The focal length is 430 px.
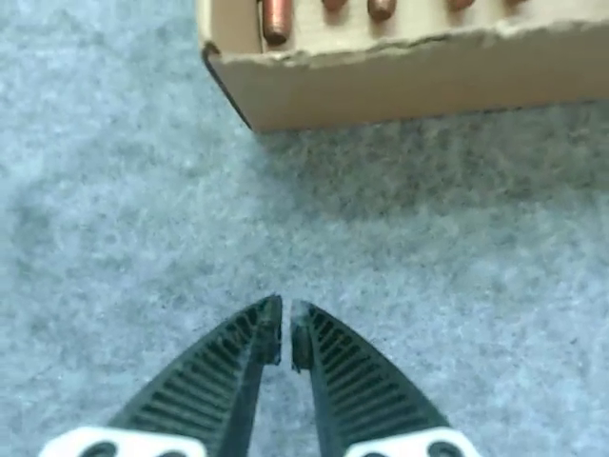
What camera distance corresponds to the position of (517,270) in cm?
13.5

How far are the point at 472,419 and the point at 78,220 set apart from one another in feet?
0.473

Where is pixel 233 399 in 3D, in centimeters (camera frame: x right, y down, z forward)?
(-1.7, 3.5, 8.8)

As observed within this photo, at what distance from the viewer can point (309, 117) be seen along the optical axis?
135 millimetres

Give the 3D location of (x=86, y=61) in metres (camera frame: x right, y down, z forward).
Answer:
(-0.085, -0.062, 0.159)

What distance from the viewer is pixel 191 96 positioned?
0.153m

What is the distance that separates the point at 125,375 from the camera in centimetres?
14.0

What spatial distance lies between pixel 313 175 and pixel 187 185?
4.4 centimetres

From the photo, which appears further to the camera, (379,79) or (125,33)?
(125,33)

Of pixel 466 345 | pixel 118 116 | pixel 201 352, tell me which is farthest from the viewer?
pixel 118 116

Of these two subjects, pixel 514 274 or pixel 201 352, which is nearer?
pixel 201 352

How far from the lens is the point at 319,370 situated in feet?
0.327

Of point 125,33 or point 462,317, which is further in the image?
point 125,33

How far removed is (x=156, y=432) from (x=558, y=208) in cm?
12.8

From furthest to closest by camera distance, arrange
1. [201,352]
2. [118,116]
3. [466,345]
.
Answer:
[118,116]
[466,345]
[201,352]

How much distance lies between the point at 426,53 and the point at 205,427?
9.2cm

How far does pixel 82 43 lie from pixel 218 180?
76mm

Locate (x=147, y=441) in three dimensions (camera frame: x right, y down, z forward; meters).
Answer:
(-0.028, 0.036, 0.072)

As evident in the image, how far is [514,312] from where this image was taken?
133 mm

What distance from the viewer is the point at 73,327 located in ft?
0.472

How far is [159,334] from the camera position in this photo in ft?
0.464

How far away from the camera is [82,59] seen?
0.521ft

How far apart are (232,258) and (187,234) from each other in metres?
0.018
